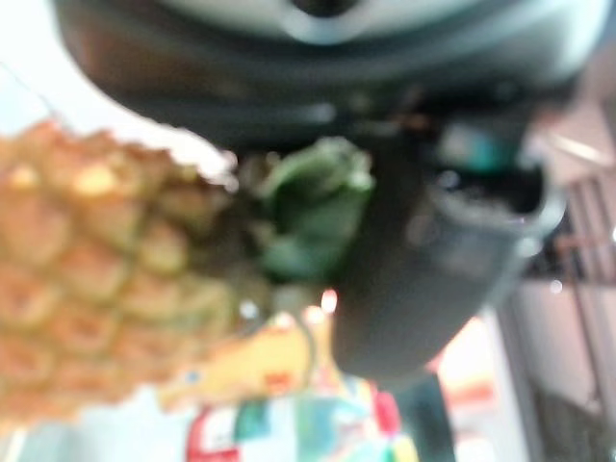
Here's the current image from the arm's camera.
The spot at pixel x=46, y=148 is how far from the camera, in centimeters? 8.9 centimeters
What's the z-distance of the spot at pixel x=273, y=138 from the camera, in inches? 2.6 inches
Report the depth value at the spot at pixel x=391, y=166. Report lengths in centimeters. 6.1 centimeters
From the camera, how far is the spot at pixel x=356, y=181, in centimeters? 7.9 centimeters
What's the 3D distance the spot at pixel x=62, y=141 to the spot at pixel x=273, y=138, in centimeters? 7.6 centimeters
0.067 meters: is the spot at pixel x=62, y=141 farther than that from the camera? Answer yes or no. yes
